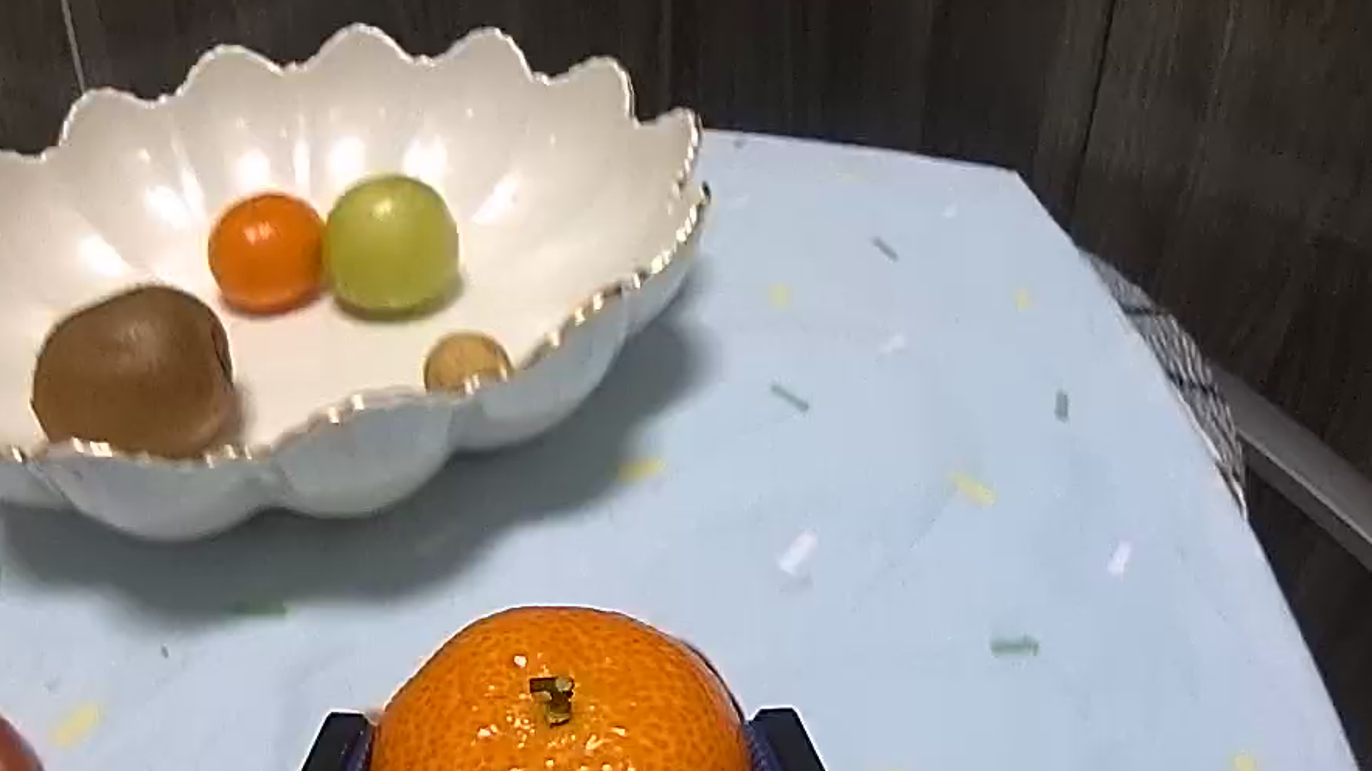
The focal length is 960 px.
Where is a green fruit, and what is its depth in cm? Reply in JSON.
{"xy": [392, 237], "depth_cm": 30.7}
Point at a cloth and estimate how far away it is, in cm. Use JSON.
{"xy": [901, 468], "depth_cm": 27.0}
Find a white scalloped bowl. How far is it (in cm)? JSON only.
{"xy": [583, 201], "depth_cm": 34.8}
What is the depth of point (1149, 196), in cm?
38.8
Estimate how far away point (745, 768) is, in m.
0.103
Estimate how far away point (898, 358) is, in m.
0.312
